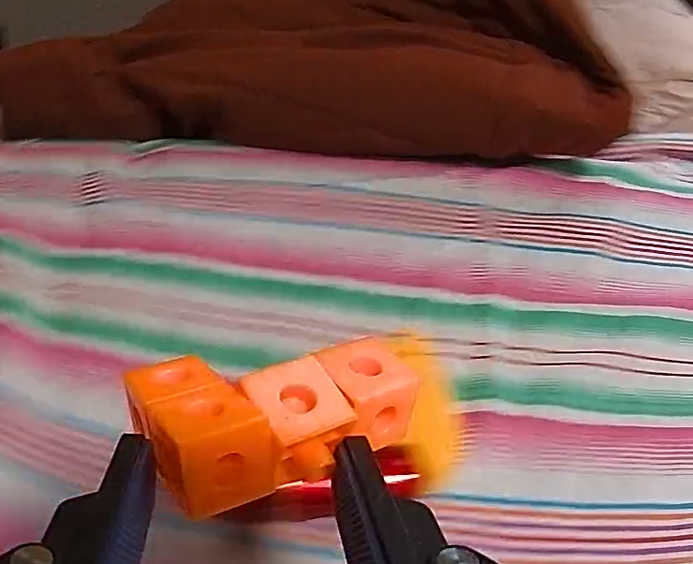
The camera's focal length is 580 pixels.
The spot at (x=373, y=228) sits 0.321 m from the camera.
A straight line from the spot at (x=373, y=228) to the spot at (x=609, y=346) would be 0.142 m long.
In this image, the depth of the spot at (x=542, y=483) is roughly 0.217 m.
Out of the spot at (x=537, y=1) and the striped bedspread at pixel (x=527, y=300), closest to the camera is the striped bedspread at pixel (x=527, y=300).
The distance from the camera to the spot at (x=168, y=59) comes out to 0.385 m.
